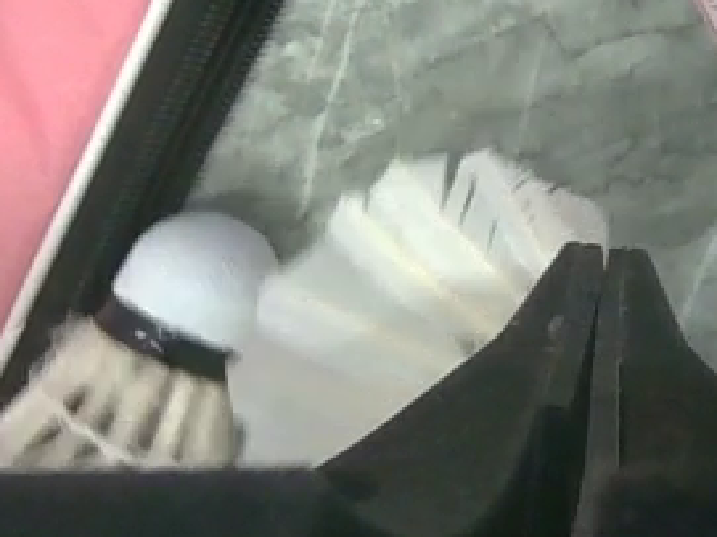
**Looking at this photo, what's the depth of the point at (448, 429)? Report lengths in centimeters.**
8.8 cm or so.

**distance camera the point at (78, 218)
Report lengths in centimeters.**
21.5 cm from the camera.

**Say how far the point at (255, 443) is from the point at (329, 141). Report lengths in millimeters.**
Around 53 mm.

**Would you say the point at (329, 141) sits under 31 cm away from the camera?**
yep

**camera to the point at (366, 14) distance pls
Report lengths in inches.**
7.9 in, roughly.

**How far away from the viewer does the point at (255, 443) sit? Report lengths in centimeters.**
Roughly 20.9 cm.

